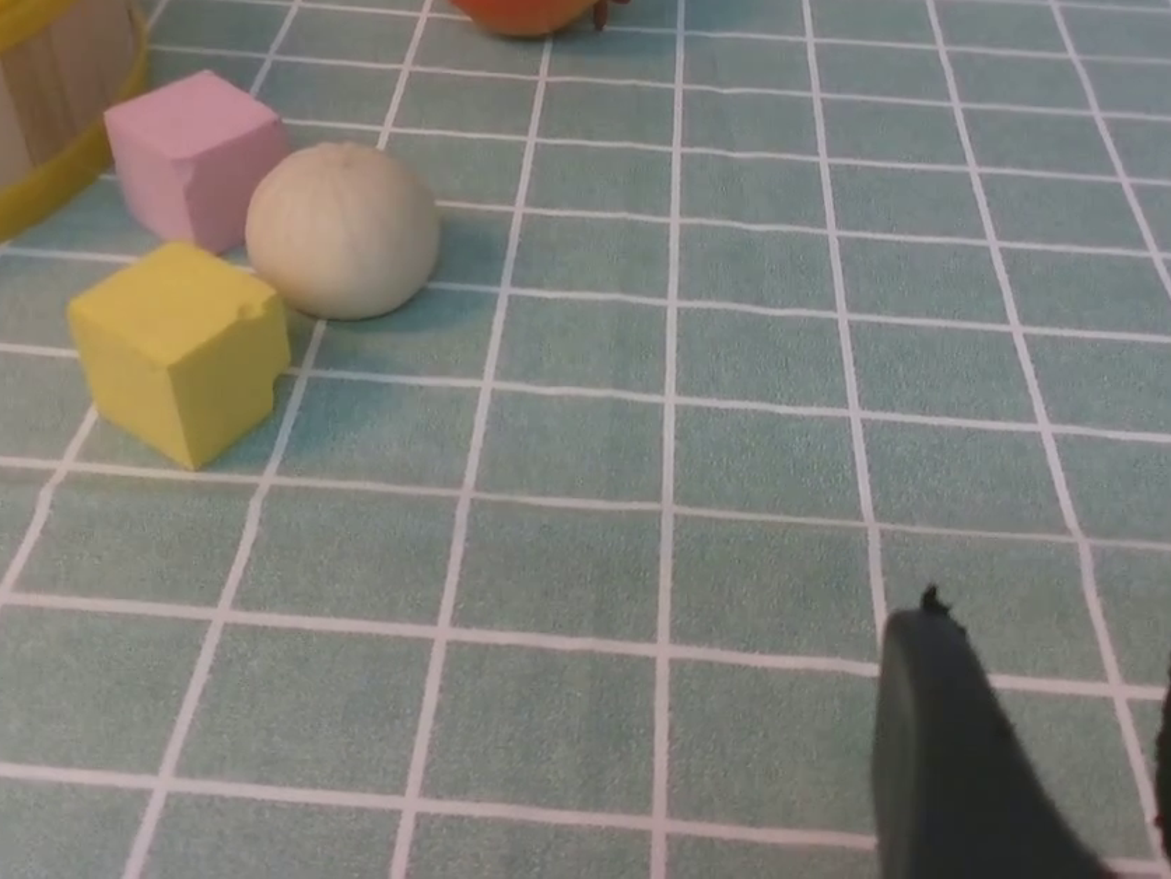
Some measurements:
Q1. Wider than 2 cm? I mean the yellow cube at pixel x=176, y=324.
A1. Yes.

